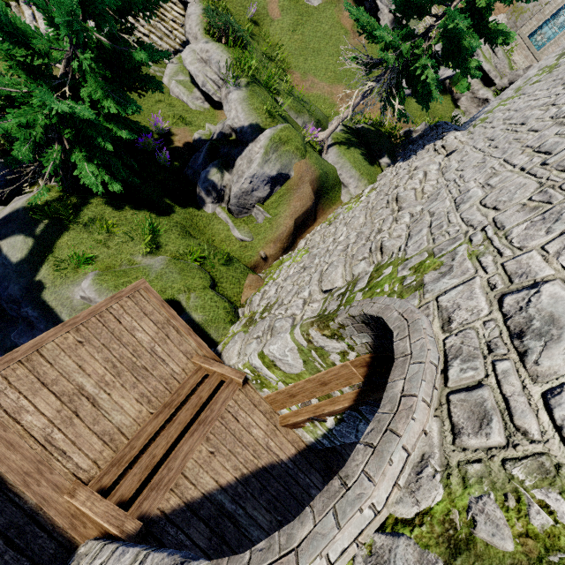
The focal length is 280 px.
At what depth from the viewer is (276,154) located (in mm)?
8555

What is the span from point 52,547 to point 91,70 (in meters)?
8.37

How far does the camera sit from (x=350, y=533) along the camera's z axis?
56.7 inches

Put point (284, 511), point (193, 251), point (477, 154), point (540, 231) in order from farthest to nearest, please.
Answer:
point (193, 251), point (477, 154), point (284, 511), point (540, 231)

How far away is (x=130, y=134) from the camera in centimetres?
672

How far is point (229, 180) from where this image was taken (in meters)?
9.05

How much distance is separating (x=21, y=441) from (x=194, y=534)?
8.25 feet

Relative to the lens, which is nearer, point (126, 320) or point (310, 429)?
point (126, 320)

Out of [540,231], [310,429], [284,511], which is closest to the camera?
[540,231]

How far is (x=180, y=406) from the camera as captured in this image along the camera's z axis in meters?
5.00

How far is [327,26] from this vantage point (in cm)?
1667

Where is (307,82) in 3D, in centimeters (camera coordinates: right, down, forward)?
(142, -1125, 1590)

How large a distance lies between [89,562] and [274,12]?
22.4 meters

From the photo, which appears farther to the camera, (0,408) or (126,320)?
(126,320)

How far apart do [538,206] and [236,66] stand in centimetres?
1125

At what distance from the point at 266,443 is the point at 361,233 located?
497 centimetres

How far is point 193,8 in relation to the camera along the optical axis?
1309 centimetres

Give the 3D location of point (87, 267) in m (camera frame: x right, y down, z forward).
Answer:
(-4.93, -0.37, 7.15)

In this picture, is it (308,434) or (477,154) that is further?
(477,154)

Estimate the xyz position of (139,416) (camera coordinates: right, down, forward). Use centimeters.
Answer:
(-229, 214, 451)

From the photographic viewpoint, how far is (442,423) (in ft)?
5.46

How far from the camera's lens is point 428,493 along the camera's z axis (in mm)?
1409

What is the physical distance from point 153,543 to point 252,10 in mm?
21192
